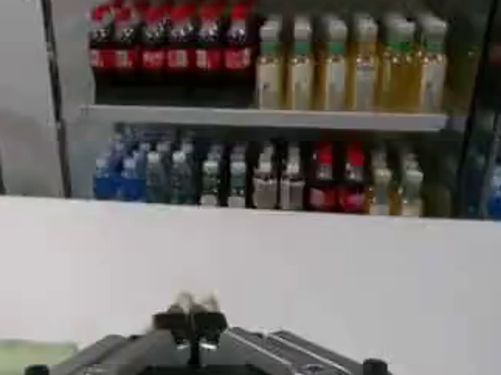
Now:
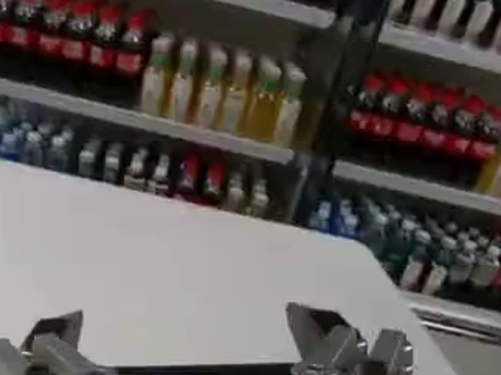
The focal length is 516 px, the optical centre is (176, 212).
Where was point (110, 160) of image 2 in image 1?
[236, 166]
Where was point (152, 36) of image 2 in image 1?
[259, 23]
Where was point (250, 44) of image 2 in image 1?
[373, 3]
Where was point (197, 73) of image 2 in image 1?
[316, 52]
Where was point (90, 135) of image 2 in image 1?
[211, 143]
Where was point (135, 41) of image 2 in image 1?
[241, 33]
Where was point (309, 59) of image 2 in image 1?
[449, 3]
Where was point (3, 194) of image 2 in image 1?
[132, 243]
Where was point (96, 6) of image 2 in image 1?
[194, 8]
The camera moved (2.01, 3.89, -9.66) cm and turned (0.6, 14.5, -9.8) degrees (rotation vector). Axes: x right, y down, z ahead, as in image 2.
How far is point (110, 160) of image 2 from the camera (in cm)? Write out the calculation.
In image 1: (236, 166)
Lens distortion: small
Without the rotation = (236, 166) rotated by (-0.6, -14.5, 9.8) degrees = (112, 171)
Disparity in y = 171 − 160 = 11 px
Pixels from centre = 171 − 212 = -41 px
Depth = (focal length × move down − pixels from centre × move ahead) ÷ disparity = (516 × 3.89 − (-41) × (-9.66)) ÷ 11 = (2007.24 − 396.06) ÷ 11 = 1611.18 ÷ 11 = 146.5 cm
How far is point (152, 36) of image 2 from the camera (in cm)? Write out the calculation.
In image 1: (259, 23)
Lens distortion: small
Without the rotation = (259, 23) rotated by (-0.6, -14.5, 9.8) degrees = (158, 38)
Disparity in x = 158 − 152 = 6 px, too small to triangulate
Depth ≈ 137.4 cm
